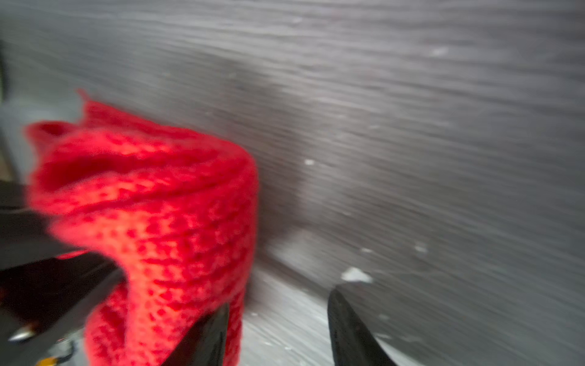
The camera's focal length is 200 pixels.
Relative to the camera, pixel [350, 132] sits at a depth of 0.073 metres.
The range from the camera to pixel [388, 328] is 0.087 metres.
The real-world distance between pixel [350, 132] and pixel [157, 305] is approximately 0.088 metres.
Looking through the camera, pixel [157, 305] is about 0.070 metres away.
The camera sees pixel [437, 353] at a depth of 0.080 metres.
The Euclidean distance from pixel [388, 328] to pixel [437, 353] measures 0.018 metres.
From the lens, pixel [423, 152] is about 0.065 metres away.
